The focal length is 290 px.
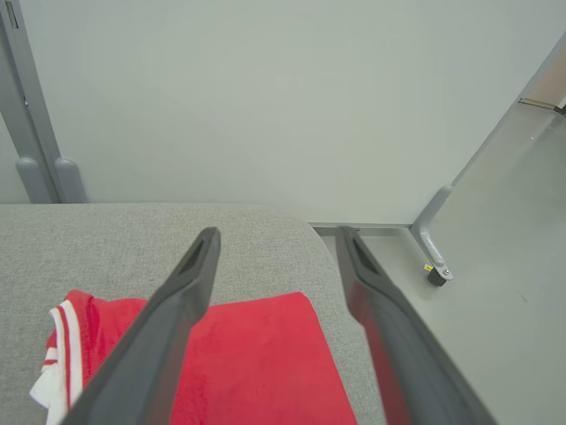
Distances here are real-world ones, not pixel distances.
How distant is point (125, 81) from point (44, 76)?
0.122 m

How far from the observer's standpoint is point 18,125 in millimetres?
463

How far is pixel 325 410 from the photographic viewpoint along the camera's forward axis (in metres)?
0.195

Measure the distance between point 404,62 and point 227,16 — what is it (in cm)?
33.3

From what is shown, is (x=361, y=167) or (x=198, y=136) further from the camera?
(x=361, y=167)

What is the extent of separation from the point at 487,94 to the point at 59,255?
80.8cm

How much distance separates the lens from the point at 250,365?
0.194 m

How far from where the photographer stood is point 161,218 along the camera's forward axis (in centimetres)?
29.5

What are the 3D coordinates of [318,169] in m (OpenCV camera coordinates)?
(0.083, -0.103, 0.697)

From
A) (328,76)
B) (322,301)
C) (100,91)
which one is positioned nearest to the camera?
(322,301)

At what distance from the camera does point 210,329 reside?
203 mm

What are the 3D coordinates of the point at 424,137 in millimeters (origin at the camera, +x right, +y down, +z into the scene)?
(330, -176, 695)

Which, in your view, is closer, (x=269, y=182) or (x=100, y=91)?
(x=100, y=91)

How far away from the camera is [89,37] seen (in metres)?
0.405

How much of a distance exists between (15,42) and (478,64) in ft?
2.644

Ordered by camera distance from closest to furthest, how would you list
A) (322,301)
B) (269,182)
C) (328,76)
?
1. (322,301)
2. (328,76)
3. (269,182)

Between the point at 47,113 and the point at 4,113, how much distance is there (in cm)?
6.6

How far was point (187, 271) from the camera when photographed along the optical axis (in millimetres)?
83

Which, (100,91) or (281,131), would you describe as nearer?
(100,91)

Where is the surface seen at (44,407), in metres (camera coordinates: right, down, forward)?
(-0.143, 0.118, 0.159)

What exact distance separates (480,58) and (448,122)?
141mm

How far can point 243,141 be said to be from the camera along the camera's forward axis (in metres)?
0.598

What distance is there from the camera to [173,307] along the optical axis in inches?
2.81
